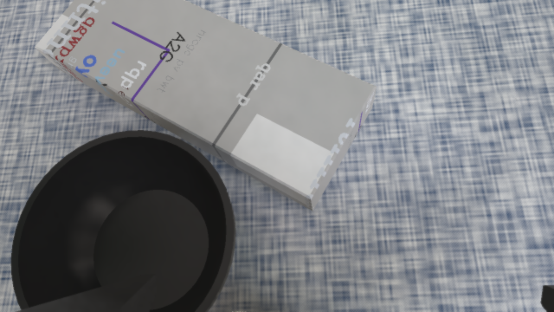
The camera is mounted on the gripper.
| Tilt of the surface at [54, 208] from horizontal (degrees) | 71° |
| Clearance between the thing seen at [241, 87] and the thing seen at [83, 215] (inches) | 0.4 inches |
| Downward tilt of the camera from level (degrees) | 69° |
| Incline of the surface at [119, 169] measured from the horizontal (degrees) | 59° |
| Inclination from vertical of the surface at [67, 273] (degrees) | 34° |
